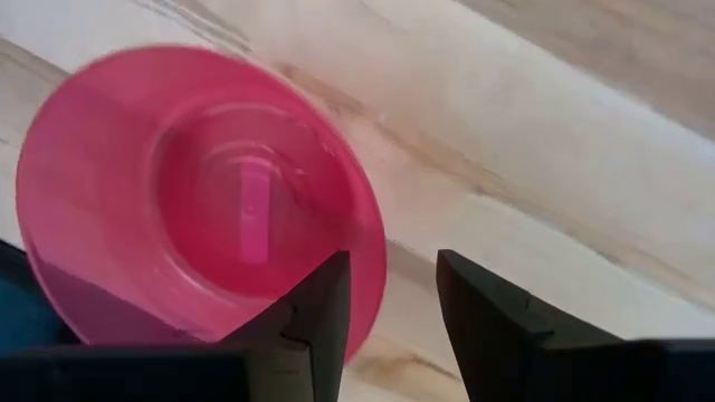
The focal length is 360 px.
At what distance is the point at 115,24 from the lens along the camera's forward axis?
0.148 metres

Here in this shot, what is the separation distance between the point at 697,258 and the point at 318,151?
6.43 inches

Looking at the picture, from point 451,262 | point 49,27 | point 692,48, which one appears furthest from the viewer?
point 49,27

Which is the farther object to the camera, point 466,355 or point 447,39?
point 447,39

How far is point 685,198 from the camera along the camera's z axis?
0.463 ft

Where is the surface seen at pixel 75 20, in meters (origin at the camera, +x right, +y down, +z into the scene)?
(-0.122, -0.077, 0.150)

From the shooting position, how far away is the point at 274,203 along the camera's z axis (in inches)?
6.25

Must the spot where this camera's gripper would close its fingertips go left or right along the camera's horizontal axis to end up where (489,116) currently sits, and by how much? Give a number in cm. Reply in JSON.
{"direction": "right", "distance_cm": 3.8}

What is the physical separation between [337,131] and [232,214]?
6.0cm

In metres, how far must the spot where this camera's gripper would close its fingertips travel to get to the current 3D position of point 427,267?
0.060

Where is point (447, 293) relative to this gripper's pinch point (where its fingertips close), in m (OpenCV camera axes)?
(0.011, 0.005, -0.015)

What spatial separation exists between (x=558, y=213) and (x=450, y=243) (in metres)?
0.046

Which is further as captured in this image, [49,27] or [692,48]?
[49,27]

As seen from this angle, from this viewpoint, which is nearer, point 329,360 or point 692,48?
point 329,360

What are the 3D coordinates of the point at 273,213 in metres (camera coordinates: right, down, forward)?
(-0.041, 0.004, 0.160)

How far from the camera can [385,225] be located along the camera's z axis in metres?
0.161

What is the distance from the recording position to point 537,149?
143 mm

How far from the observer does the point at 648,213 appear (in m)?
0.145

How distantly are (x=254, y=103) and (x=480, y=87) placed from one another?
90mm

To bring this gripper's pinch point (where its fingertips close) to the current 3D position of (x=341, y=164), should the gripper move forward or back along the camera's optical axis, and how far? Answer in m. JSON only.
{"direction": "forward", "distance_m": 0.044}

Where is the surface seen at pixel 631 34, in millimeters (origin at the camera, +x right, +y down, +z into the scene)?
(94, -60, 126)

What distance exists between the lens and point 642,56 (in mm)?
128

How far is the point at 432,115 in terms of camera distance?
14.4cm

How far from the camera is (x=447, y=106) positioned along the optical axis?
14.2 cm

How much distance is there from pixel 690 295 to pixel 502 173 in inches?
3.88

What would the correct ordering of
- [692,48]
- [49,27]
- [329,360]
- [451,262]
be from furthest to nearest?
1. [49,27]
2. [692,48]
3. [451,262]
4. [329,360]
